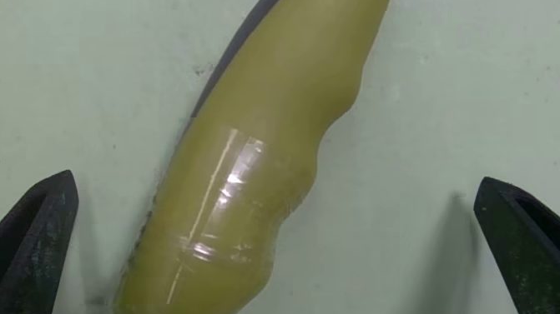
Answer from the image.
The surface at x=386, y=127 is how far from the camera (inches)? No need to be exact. Close to 5 inches.
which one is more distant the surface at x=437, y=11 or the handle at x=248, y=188 The farther one is the surface at x=437, y=11.
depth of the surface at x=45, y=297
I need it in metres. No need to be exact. About 0.10 metres from the camera.
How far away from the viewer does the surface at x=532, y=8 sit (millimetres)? That's 140 millimetres.
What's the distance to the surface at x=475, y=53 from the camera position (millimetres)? That's 138 millimetres.
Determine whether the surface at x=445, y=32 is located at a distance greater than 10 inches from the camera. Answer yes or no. No.
